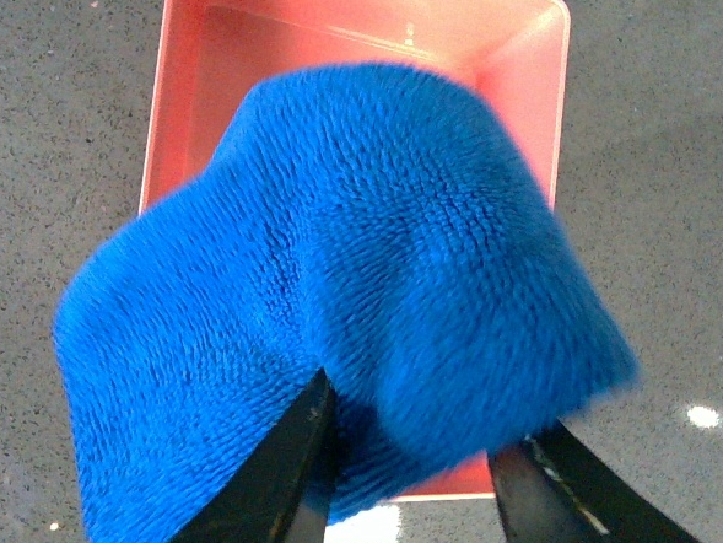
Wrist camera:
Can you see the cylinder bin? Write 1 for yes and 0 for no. 0
Report the depth value at pixel (88,310). Roughly is fine. 5 in from the camera.
In this picture, how far from the camera is the bright blue towel at pixel (336,302)? Roughly is fine. That's 4 in.
